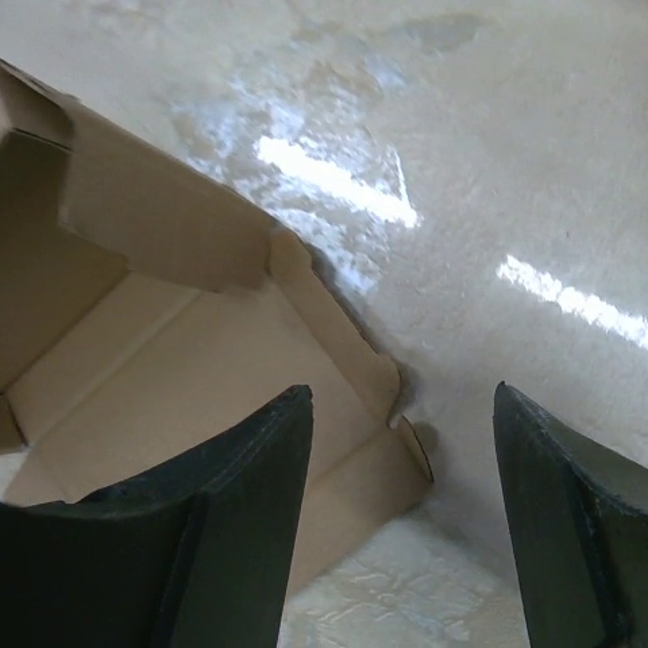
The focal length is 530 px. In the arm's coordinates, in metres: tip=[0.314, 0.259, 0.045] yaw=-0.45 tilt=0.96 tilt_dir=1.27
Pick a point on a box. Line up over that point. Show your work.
Box: at (141, 307)
Spot straight below the gripper: (419, 391)
Offset right in the image ~ -0.107 m
Offset up in the image ~ 0.031 m
Image right, in the arm's axes = (cos(yaw), sin(yaw)) = (cos(-0.45), sin(-0.45)) = (0.900, -0.435)
Image up, in the arm's axes = (-sin(yaw), cos(yaw)) = (0.435, 0.900)
Move = offset right * image right + offset up * image up = -0.107 * (0.900, -0.435) + 0.031 * (0.435, 0.900) = (-0.083, 0.074) m
New position = tip + move = (0.314, 0.259) + (-0.083, 0.074) = (0.231, 0.333) m
Distance to move = sqrt((-0.083)**2 + 0.074**2) = 0.111 m
Lined up to begin with (within 0.02 m)? 0.111 >= 0.02, so no
